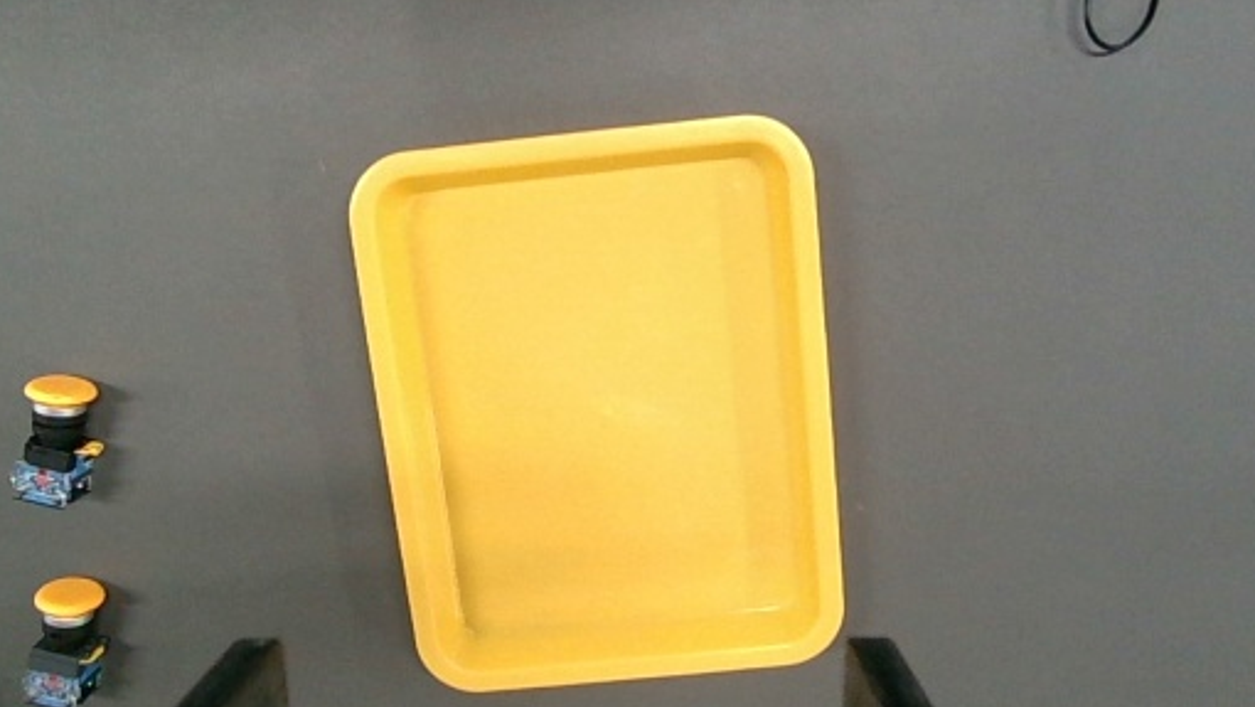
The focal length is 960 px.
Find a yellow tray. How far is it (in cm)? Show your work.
Pixel: (594, 301)
Opposite edges: (575, 133), (631, 677)
Apparent size = sqrt((631 - 575)^2 + (677 - 133)^2) = 547 px
Real size: about 33.7 cm
Distance = focal length * real size / apparent size = 960 * 33.7 / 547 = 59.1 cm
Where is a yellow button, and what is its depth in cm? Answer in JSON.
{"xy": [52, 387], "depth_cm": 58.3}
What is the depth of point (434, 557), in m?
0.595
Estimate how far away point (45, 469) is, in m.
0.583
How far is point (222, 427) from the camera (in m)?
0.605
